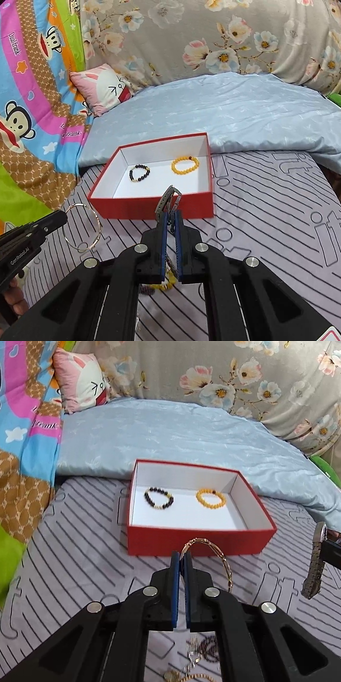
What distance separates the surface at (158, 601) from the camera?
7.6 centimetres
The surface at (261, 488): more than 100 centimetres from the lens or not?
no
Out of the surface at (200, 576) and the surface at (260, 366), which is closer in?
the surface at (200, 576)
